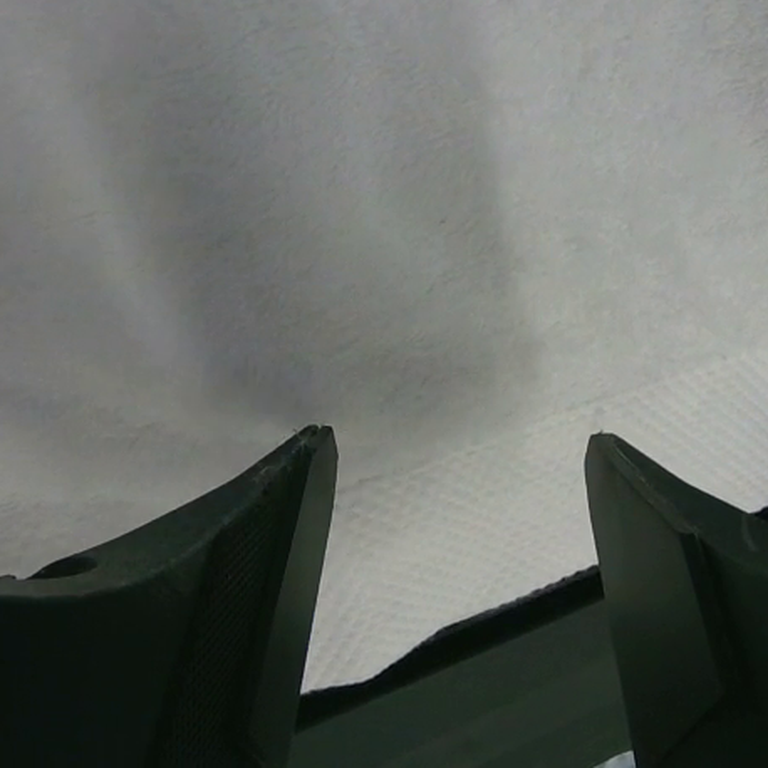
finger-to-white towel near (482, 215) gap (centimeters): 5.8
